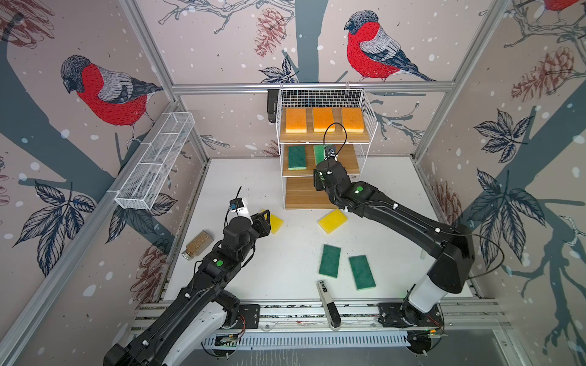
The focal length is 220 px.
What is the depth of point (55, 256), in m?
0.517
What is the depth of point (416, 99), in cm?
102.0
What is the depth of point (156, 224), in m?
0.876
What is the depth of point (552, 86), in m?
0.576
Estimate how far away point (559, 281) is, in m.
0.574
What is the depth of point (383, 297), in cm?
79.0
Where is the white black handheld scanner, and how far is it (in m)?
(334, 319), 0.692 m
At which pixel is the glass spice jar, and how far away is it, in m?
(201, 242), 0.878 m
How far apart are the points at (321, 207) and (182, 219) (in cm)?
65.5
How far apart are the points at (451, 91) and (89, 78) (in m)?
1.277
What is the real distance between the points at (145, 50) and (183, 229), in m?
0.735
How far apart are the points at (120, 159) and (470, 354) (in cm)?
126.3
